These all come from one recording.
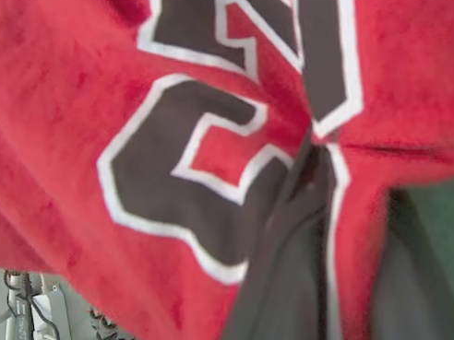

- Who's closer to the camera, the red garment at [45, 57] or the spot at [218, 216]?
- the spot at [218, 216]
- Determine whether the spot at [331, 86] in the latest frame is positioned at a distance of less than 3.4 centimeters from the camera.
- no
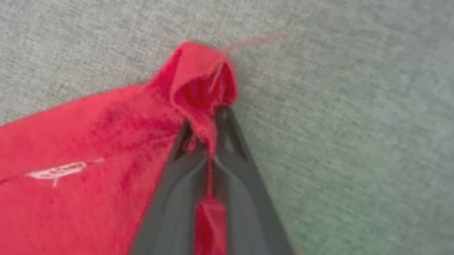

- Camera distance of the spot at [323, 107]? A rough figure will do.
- approx. 10 centimeters
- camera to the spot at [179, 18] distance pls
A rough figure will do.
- approx. 9 centimeters
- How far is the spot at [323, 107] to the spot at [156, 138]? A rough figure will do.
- approx. 5 centimeters
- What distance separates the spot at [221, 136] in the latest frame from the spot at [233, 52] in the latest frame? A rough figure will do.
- approx. 3 centimeters
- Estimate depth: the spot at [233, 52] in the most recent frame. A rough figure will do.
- approx. 9 centimeters
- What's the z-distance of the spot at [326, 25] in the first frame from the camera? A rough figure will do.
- approx. 7 centimeters
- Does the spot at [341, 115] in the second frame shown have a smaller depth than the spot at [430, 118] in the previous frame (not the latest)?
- no
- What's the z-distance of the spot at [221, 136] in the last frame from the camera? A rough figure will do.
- approx. 9 centimeters
